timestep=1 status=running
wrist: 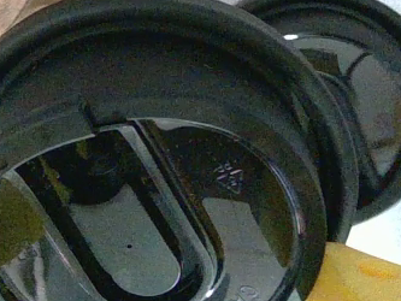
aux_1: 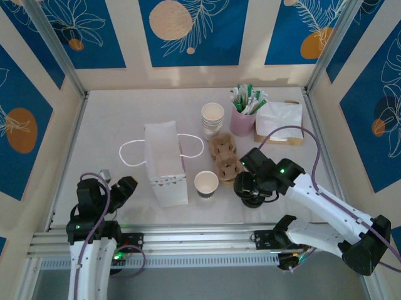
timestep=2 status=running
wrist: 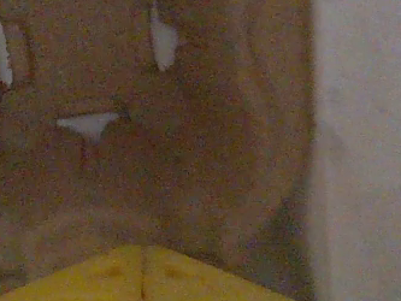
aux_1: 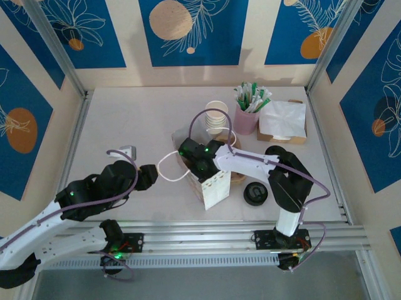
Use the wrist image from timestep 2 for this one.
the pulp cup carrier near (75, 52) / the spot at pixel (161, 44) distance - 2.3 centimetres
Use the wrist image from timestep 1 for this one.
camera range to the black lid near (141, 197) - 8.4 centimetres
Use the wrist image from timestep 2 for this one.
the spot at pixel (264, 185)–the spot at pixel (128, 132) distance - 4.3 centimetres
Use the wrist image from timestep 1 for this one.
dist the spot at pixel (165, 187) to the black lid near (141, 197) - 0.5 centimetres
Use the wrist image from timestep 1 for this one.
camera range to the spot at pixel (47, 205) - 8.4 centimetres
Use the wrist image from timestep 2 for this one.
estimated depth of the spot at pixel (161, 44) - 12.3 centimetres
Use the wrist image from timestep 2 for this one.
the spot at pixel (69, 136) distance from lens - 12.6 centimetres
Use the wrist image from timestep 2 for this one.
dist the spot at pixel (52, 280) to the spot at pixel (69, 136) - 5.7 centimetres
